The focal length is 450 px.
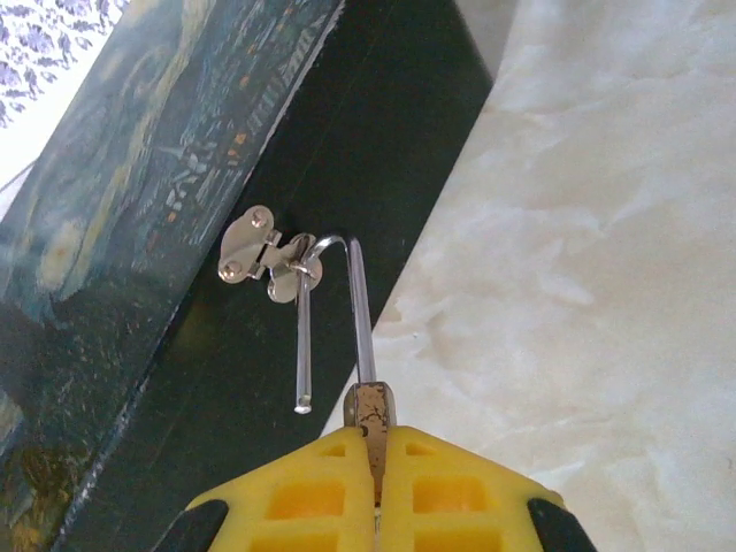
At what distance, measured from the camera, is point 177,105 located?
0.158 m

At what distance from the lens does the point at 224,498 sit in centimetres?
6.4

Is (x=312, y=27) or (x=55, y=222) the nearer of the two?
(x=312, y=27)

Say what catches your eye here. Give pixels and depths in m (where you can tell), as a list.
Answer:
- small silver latch [255,253]: 0.125 m
- shackle [361,311]
- starry-night box [139,194]: 0.151 m
- padlock [372,405]: 0.089 m

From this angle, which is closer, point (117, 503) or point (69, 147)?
point (117, 503)

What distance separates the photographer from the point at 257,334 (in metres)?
0.137

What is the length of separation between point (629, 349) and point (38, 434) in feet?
0.592

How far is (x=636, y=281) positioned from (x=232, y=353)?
0.126 m

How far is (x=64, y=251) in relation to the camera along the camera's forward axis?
0.554 feet

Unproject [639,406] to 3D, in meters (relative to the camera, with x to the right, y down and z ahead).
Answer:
(0.078, 0.036, 0.129)

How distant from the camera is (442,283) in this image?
178 millimetres

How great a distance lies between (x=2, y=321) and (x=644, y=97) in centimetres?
25.9

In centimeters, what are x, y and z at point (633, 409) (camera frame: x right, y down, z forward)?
(7.7, 3.7, 13.0)

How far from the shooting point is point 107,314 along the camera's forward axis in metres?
0.137

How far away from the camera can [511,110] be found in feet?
0.616

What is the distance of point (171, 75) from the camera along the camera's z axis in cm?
17.0

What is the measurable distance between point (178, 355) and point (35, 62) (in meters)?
0.470

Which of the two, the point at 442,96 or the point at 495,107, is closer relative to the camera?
the point at 442,96
